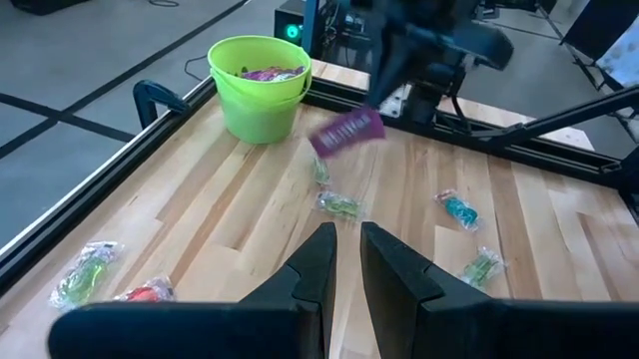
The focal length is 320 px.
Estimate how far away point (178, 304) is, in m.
0.04
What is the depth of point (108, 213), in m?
0.38
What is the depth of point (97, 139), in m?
1.70
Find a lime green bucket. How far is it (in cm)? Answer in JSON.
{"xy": [258, 103], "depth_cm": 43.9}
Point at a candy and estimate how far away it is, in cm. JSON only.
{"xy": [76, 288], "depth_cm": 31.3}
